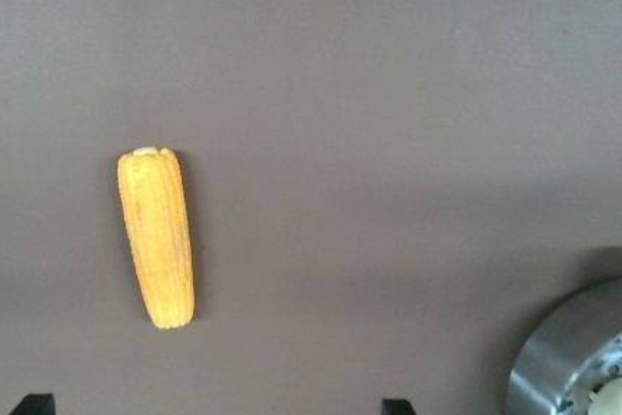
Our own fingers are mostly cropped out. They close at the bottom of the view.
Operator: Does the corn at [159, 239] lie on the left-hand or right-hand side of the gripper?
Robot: Left
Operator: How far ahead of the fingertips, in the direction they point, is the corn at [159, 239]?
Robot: 29.0 centimeters
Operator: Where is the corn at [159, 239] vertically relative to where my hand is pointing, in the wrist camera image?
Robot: Up by 0.2 centimeters
